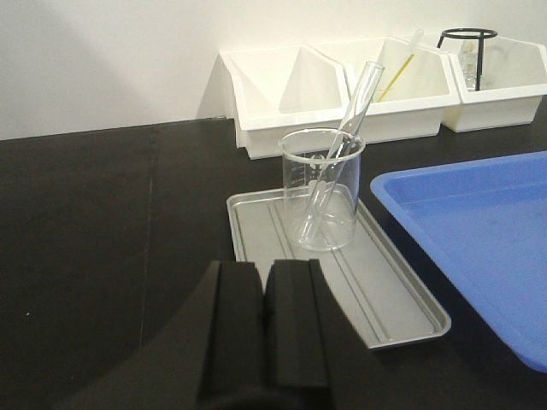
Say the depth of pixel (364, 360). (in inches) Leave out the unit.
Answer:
3.2
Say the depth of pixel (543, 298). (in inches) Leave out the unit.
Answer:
13.1
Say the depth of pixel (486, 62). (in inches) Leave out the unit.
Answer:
28.9
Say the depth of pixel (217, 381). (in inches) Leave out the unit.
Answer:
2.8
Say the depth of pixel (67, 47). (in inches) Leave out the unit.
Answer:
26.6
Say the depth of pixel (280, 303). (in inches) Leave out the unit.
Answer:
3.6
